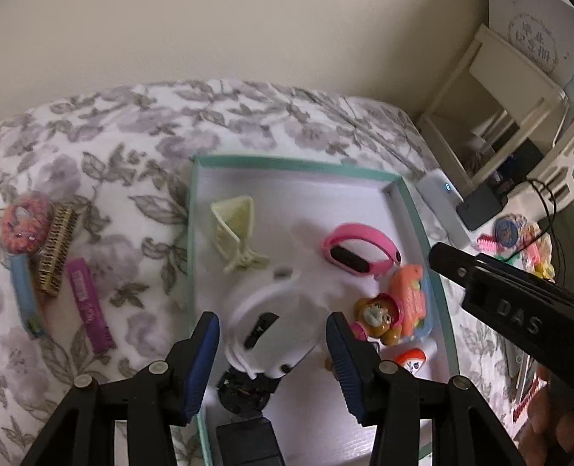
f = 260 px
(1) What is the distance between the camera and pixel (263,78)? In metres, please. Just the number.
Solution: 0.377
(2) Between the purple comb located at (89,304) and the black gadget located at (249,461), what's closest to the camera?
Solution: black gadget
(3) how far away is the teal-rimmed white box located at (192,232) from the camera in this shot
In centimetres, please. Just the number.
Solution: 18.8
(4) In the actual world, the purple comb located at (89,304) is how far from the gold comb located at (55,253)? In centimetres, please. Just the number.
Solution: 5.7
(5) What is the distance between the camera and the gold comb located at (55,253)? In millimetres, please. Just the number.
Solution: 154
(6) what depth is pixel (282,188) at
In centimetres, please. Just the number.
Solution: 26.3
